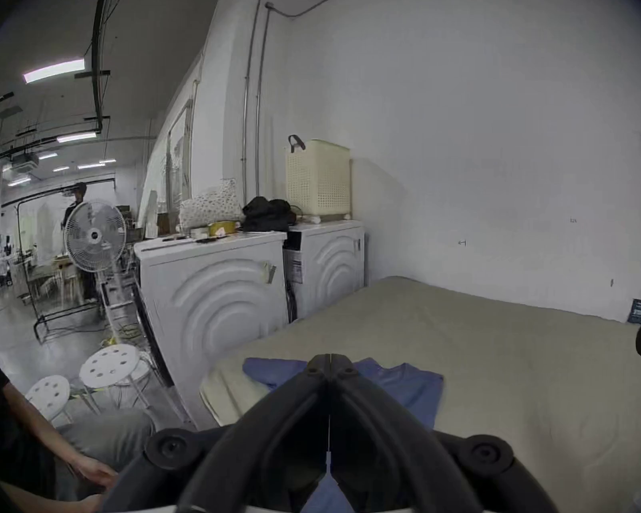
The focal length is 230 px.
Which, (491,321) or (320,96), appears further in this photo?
(320,96)

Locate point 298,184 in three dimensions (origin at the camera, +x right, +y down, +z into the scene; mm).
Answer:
(-135, -427, 1302)

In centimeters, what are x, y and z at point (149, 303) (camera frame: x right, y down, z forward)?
(-51.1, 13.4, 54.5)

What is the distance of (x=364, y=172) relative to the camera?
1.455 m

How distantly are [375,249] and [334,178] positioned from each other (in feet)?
1.791

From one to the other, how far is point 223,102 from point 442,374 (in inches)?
82.12

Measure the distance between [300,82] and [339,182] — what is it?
118.6 centimetres

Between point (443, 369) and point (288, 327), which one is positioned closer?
point (443, 369)

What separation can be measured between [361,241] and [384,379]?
961 mm

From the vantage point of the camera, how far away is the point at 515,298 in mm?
918

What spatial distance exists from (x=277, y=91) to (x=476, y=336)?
2278mm

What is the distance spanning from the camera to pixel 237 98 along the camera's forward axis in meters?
1.471

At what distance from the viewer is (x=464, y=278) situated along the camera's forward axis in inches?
44.19

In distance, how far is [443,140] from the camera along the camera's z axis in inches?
41.79

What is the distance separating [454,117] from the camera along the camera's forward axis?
97.9 cm

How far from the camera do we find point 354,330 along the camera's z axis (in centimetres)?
78.5

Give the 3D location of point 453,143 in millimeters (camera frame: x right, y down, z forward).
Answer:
(731, -641, 1029)

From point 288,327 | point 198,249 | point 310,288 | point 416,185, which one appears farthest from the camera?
point 416,185

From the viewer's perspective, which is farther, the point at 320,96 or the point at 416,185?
the point at 320,96

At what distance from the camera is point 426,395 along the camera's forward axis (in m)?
0.440

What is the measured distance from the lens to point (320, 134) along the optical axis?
1645 millimetres

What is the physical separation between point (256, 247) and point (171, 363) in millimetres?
513

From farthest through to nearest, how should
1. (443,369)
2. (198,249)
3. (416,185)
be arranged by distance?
(416,185) → (198,249) → (443,369)
